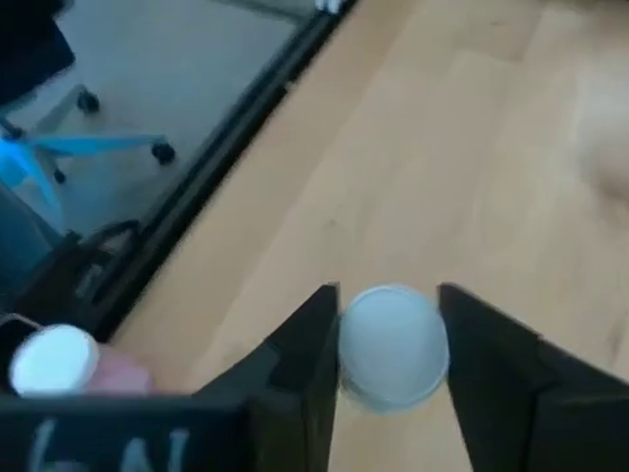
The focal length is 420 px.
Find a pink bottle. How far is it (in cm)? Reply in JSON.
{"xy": [64, 365], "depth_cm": 14.9}
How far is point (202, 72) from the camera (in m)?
1.53
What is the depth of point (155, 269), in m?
0.24
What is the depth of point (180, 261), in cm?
23.8
